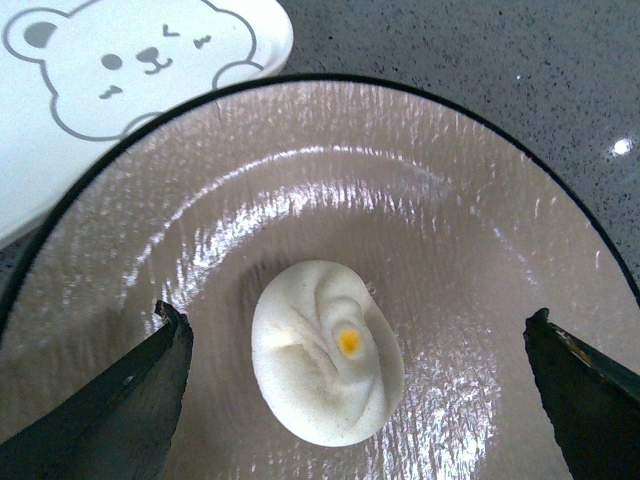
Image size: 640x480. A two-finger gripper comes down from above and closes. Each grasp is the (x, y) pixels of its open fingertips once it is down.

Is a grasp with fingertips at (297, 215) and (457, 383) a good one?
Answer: No

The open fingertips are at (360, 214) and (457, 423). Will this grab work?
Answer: No

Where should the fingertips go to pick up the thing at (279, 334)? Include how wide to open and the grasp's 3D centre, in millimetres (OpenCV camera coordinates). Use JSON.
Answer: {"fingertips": [[276, 240], [369, 472]], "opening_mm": 82, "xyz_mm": [0, 35, 136]}

